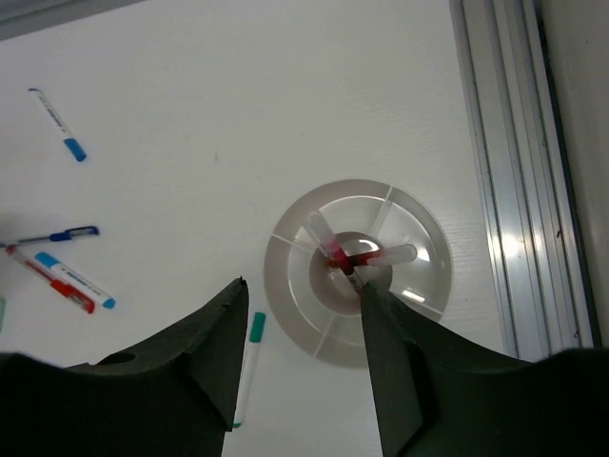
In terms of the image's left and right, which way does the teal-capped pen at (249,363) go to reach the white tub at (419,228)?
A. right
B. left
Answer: A
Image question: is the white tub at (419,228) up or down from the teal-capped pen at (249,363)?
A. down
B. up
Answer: B
